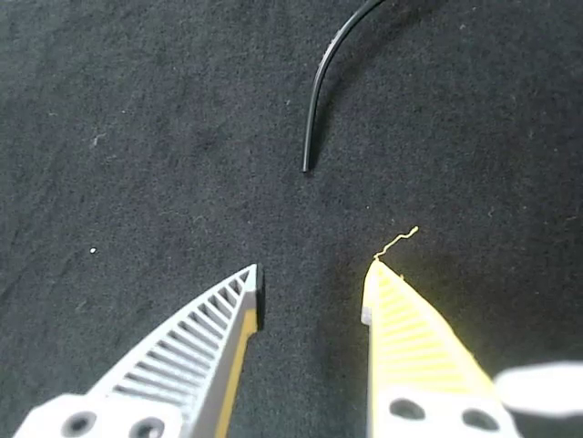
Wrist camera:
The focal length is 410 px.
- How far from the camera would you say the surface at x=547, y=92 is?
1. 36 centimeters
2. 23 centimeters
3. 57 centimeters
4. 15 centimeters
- 4
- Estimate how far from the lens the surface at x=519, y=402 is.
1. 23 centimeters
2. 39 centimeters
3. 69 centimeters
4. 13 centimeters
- 4
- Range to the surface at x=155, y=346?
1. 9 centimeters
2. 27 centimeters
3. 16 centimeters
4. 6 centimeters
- 1
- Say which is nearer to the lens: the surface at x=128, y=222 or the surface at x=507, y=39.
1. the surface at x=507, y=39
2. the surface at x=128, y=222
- 1
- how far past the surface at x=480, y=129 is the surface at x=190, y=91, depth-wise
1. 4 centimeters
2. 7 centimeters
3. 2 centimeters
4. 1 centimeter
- 1
